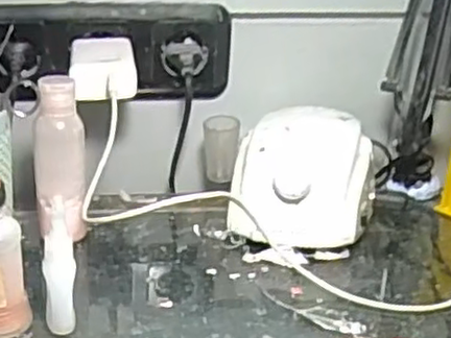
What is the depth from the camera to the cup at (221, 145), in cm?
63.2
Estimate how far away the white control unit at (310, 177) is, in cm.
58.7
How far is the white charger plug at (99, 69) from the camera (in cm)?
58.6
